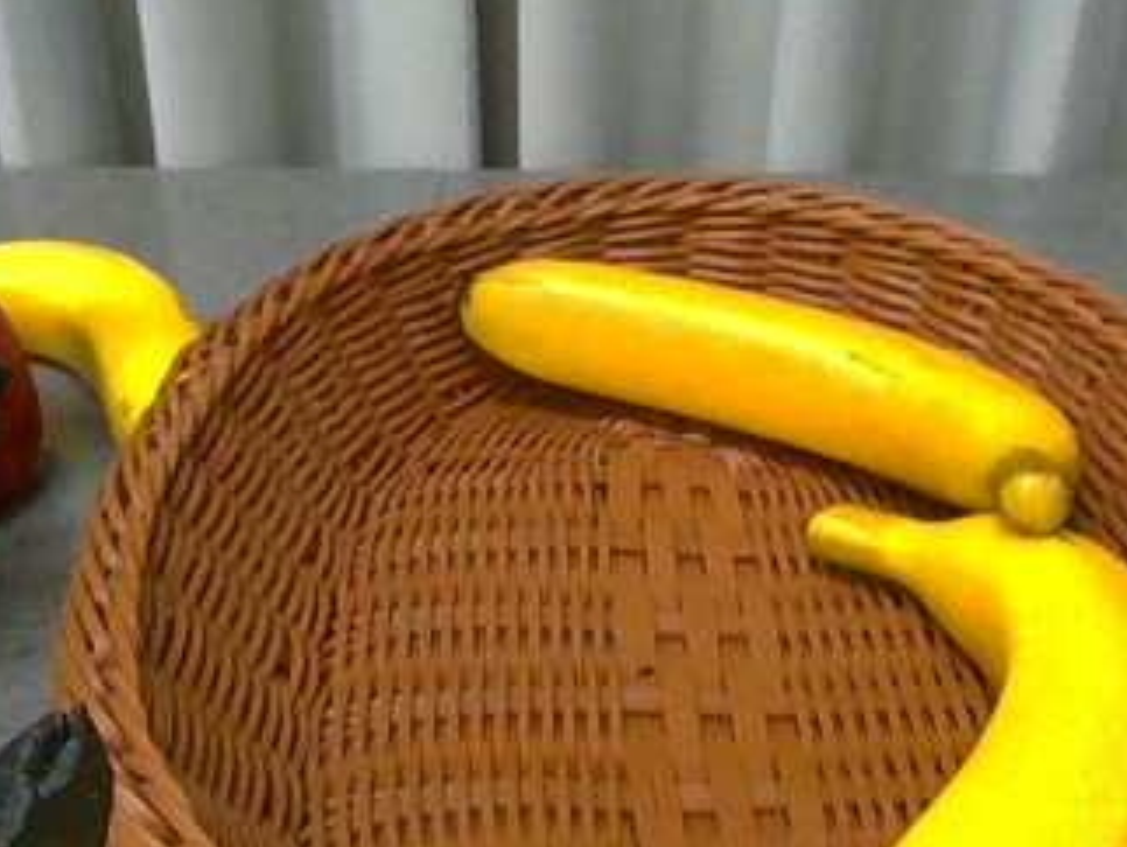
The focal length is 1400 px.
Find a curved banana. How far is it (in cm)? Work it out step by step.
Pixel: (838, 386)
Edge pixels: (476, 278), (1077, 466)
Size in the image = sqrt((1077 - 476)^2 + (466 - 278)^2) = 630 px
Actual size: about 17.6 cm
Distance = focal length * actual size / size in the image = 1400 * 17.6 / 630 = 39.1 cm
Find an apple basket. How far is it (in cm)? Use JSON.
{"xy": [509, 740], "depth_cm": 30.7}
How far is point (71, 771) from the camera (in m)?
0.091
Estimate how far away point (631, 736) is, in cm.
30.8
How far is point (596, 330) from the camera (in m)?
0.403
